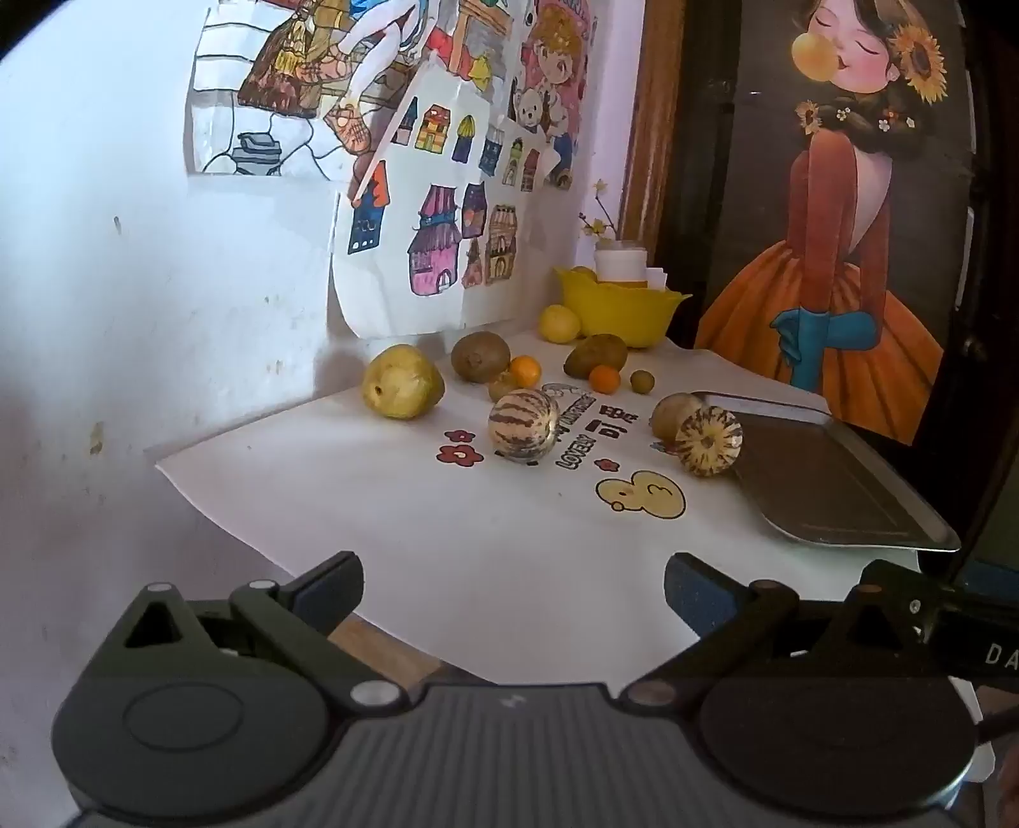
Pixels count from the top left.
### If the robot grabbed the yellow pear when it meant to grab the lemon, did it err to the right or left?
Left.

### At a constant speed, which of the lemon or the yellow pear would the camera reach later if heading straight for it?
The lemon.

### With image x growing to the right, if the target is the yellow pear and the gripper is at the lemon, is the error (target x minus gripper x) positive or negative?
Negative.

